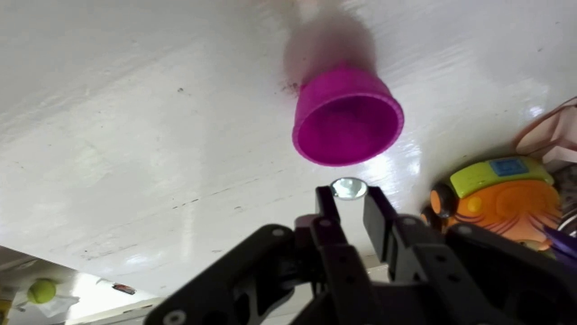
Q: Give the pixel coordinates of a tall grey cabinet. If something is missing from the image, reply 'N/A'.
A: N/A
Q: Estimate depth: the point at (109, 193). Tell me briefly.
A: Looks like 0.258 metres.
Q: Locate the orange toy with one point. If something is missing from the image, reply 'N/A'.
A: (509, 199)
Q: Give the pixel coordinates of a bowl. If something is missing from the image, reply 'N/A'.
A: (349, 128)
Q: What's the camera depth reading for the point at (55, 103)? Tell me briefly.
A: Somewhere near 0.183 metres.
